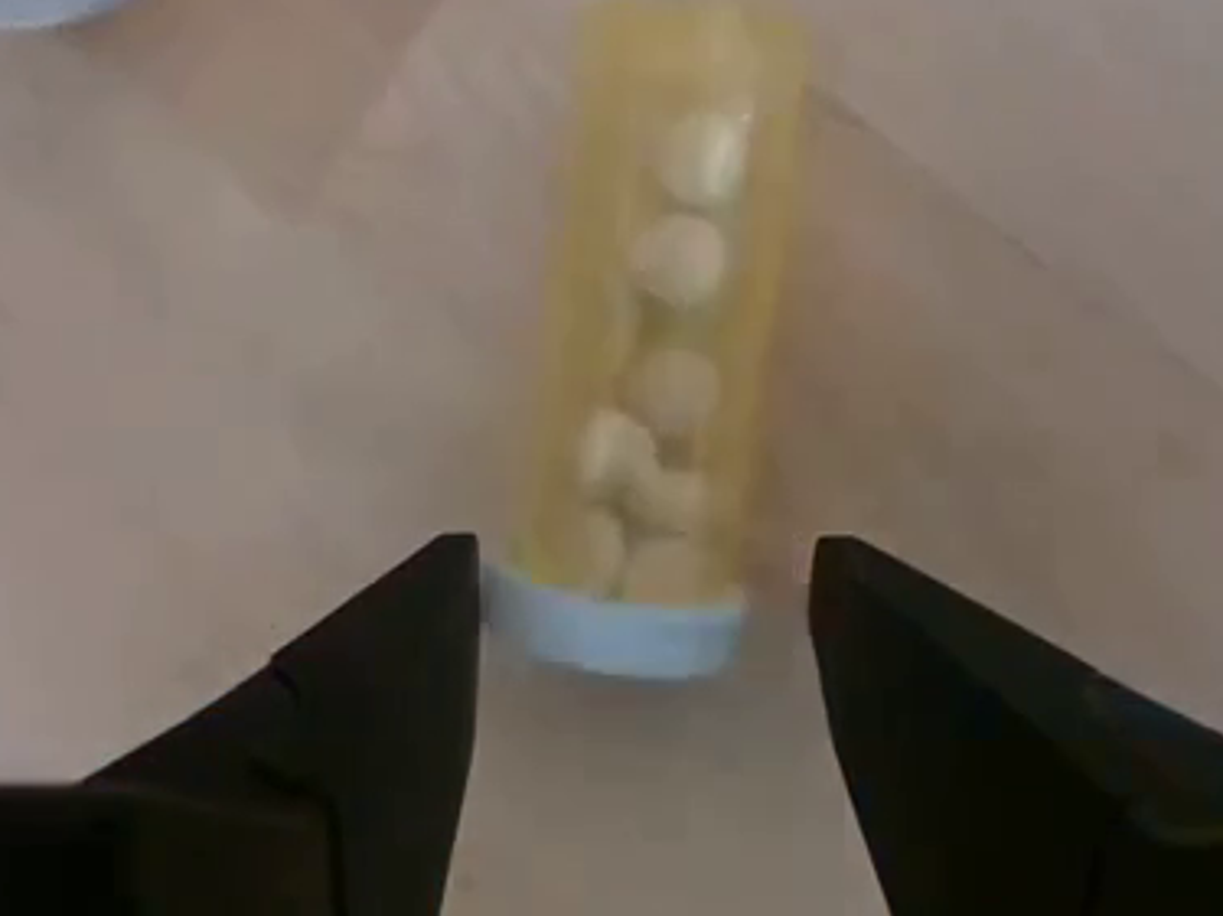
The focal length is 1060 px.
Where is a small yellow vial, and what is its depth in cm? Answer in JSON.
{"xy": [666, 337], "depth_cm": 12.1}
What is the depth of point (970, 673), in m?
0.07
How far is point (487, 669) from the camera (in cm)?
13.0
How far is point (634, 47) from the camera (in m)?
0.12
